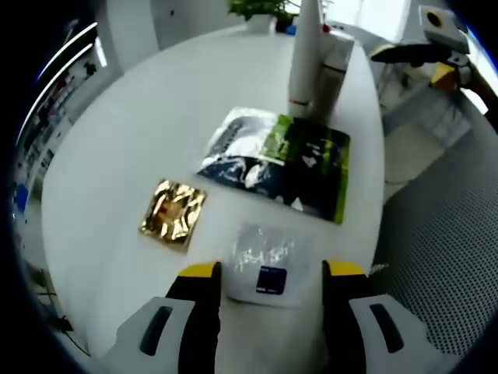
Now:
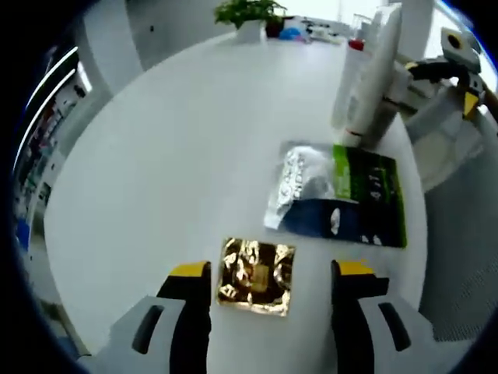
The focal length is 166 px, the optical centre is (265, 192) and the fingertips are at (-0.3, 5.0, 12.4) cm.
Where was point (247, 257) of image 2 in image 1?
[167, 195]
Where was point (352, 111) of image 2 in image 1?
[290, 79]
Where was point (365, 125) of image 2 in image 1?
[303, 93]
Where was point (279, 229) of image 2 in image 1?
[203, 177]
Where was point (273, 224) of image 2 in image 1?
[198, 172]
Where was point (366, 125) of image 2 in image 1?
[305, 92]
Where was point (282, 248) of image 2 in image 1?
[198, 192]
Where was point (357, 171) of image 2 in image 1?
[293, 136]
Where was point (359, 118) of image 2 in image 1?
[295, 86]
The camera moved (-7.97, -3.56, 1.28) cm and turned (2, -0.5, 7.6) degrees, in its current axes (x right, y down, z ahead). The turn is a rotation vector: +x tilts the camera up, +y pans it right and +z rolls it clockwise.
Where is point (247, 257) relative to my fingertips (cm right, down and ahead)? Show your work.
In image 1: (167, 195)
Lens distortion: too large to triangulate
Depth ≈ 13.8 cm
Right of the camera ≈ -1.6 cm
Down from the camera ≈ 5.8 cm
Offset = (right, down, depth) - fingertips = (-1.6, 5.8, 13.8) - (-0.3, 5.0, 12.4) = (-1.3, 0.8, 1.4) cm
Between the fingers? maybe
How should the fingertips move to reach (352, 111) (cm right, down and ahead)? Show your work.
In image 1: (290, 79)
Lens distortion: too large to triangulate
Depth ≈ 14.3 cm
Right of the camera ≈ 9.2 cm
Down from the camera ≈ -8.6 cm
Offset = (right, down, depth) - fingertips = (9.2, -8.6, 14.3) - (-0.3, 5.0, 12.4) = (9.5, -13.6, 1.9) cm
Between the fingers? no
